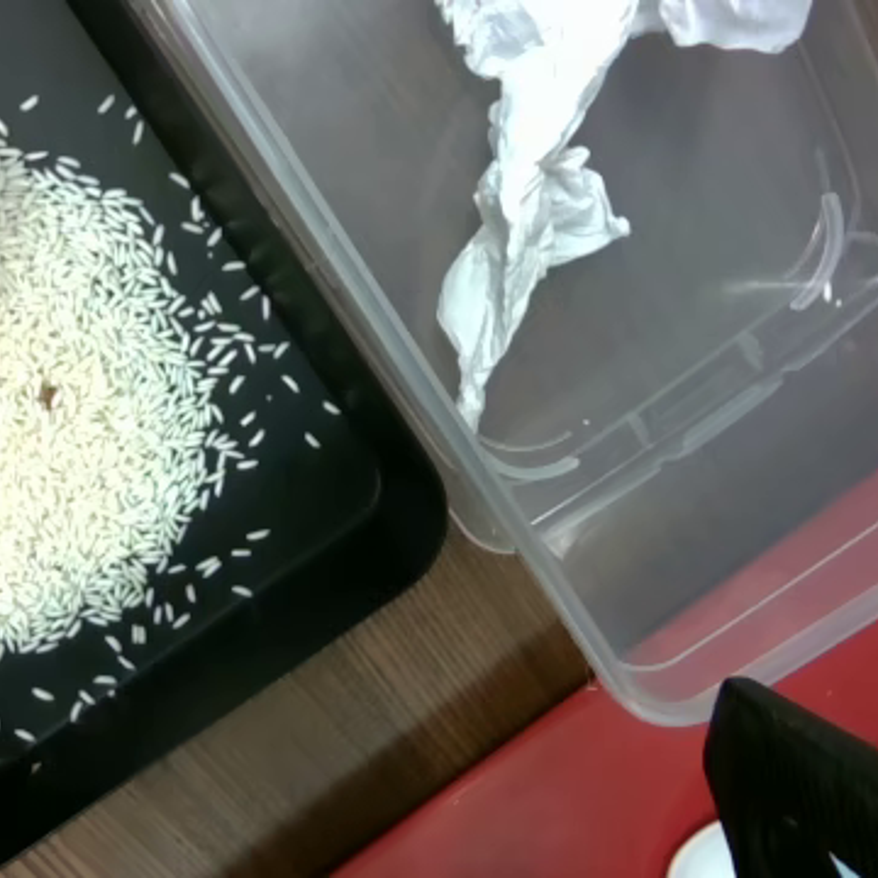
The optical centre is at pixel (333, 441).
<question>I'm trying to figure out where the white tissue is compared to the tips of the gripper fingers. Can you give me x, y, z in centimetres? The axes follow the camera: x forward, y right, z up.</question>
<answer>(10.5, 5.4, 10.3)</answer>
